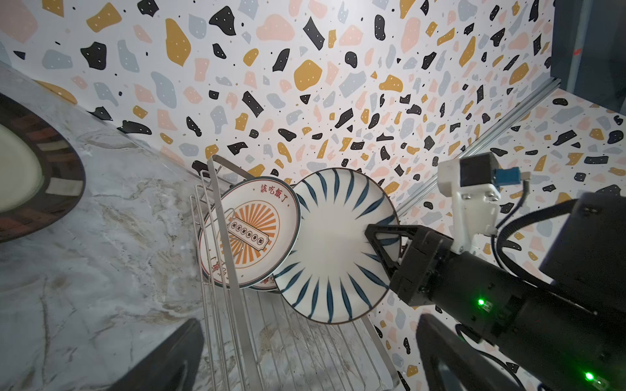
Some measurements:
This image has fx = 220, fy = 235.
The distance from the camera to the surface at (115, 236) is 287 millimeters.
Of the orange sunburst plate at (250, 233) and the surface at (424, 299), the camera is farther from the orange sunburst plate at (250, 233).
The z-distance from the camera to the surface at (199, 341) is 90 millimeters.
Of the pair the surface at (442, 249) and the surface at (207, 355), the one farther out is the surface at (207, 355).
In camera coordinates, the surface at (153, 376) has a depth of 65 millimeters.
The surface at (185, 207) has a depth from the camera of 417 millimeters.
